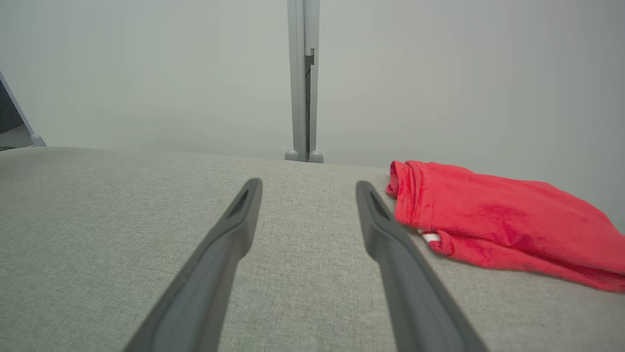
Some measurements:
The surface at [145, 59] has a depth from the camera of twenty-four inches.
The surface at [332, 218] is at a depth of ten inches.
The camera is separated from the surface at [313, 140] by twenty-six inches.
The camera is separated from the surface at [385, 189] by twelve inches.
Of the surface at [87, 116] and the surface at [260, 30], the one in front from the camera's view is the surface at [260, 30].
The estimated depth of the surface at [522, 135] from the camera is twenty-one inches.
